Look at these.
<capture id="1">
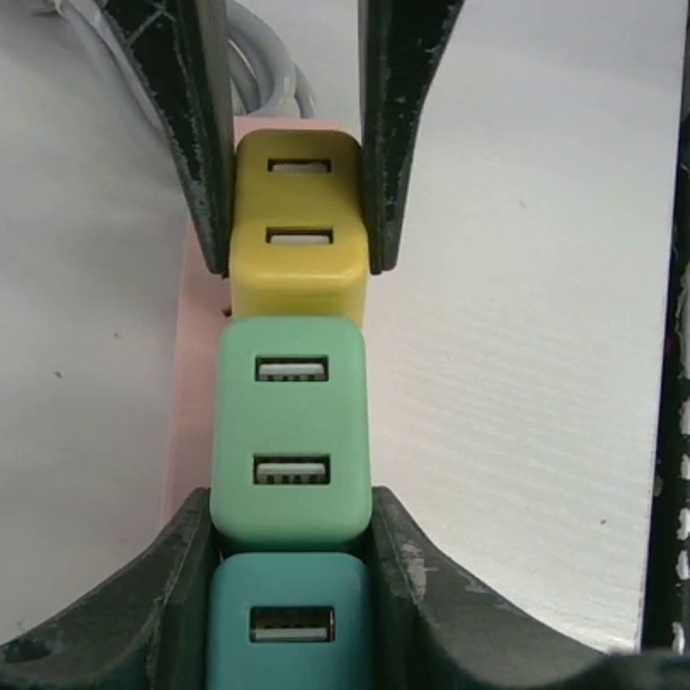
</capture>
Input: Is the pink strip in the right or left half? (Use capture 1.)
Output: left
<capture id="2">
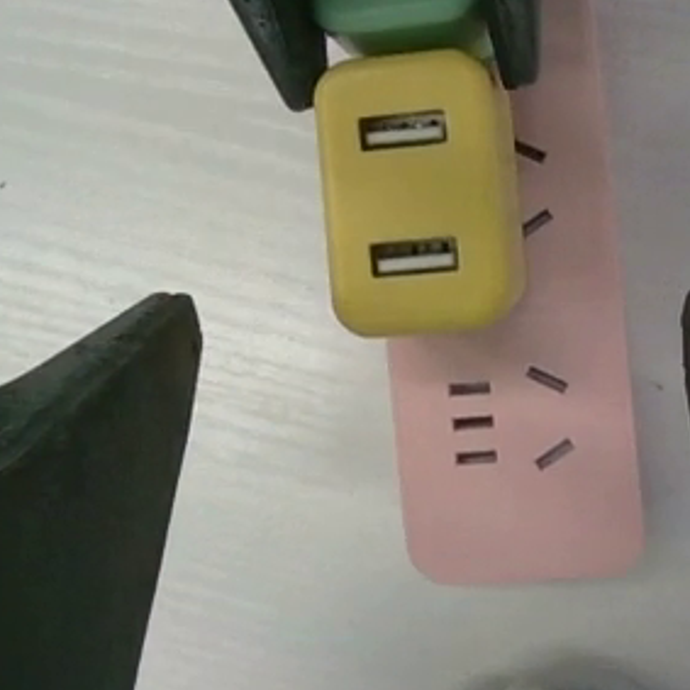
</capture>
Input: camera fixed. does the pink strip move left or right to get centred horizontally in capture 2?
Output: left
